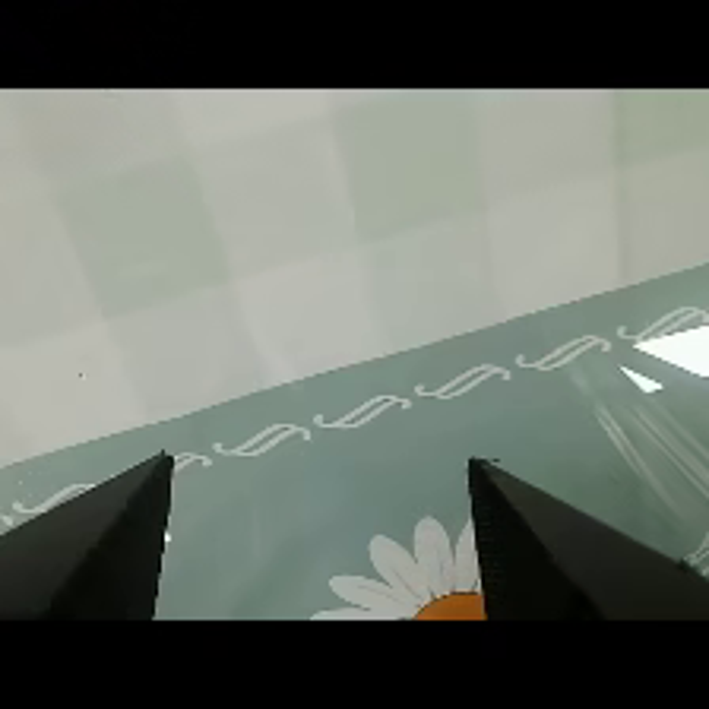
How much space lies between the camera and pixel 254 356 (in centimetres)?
23.7

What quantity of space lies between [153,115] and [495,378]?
13.5cm

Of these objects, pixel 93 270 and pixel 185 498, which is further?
pixel 185 498

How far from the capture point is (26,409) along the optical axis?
0.234 meters

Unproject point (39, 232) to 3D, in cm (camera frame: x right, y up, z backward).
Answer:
(-8.0, 3.7, -20.9)

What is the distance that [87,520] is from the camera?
9.1 centimetres

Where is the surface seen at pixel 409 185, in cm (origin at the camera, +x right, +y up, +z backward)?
(2.3, 5.2, -21.8)

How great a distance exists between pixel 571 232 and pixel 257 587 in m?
0.167

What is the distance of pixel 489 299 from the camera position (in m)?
0.240

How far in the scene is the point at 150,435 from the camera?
0.805 ft

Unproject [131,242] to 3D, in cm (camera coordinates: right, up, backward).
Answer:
(-5.6, 3.5, -21.4)

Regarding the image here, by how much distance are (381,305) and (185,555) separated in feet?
0.379

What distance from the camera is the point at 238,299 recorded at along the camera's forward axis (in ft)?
0.746

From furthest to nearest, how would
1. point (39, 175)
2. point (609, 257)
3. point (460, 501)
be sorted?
point (460, 501) > point (609, 257) > point (39, 175)

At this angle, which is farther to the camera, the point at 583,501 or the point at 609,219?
the point at 583,501

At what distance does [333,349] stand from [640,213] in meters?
0.103

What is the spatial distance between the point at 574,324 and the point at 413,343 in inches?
2.13

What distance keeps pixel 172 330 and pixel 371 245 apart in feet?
0.213

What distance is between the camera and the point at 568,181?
22.5 cm

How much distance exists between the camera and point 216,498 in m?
0.261

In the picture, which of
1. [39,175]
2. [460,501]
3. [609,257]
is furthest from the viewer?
[460,501]

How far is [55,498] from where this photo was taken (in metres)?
0.251

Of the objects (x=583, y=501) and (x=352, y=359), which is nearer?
(x=352, y=359)
